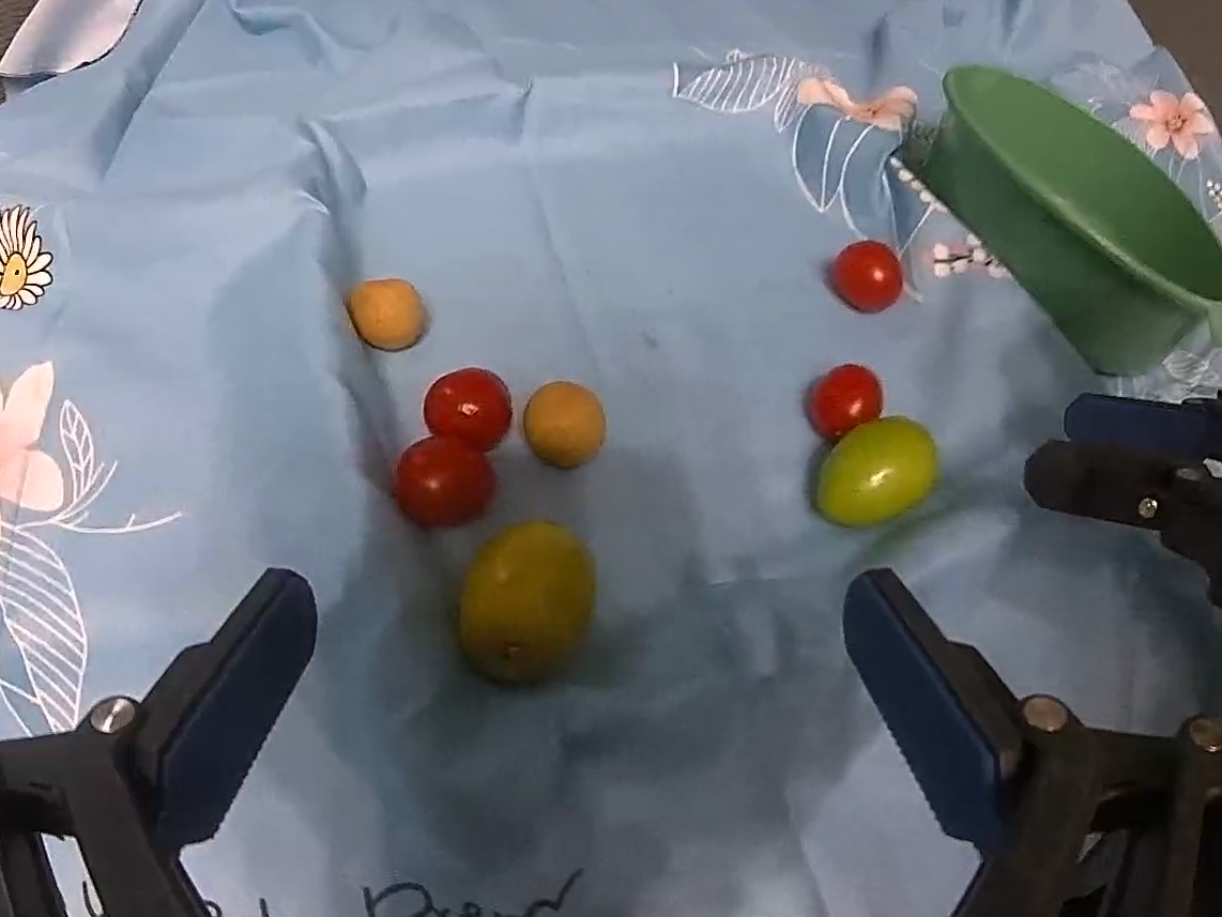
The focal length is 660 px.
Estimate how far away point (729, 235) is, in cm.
29.2
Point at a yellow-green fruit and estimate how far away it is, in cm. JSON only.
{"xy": [524, 611], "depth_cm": 14.8}
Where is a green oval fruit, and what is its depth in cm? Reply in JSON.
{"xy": [882, 467], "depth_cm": 18.9}
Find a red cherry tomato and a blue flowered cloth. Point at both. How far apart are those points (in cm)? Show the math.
Red cherry tomato: pixel (466, 409), depth ~ 19.7 cm
Blue flowered cloth: pixel (103, 394), depth ~ 19.7 cm
Gap in the image plane ~ 14.5 cm
Depth gap = 19.7 - 19.7 = 0.0 cm
Total distance = sqrt(gap in the image plane**2 + depth gap**2) = sqrt(14.5**2 + 0.0**2) = 14.5 cm
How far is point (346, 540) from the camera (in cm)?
15.5
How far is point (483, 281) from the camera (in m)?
0.257
